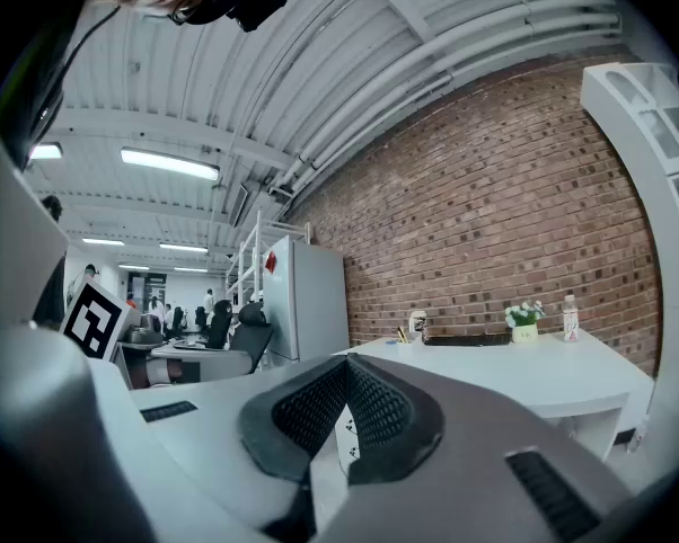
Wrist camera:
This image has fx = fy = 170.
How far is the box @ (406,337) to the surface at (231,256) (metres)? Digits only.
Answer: 4.71
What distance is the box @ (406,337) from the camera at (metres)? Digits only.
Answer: 0.84
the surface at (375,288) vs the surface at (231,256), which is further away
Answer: surface at (231,256)
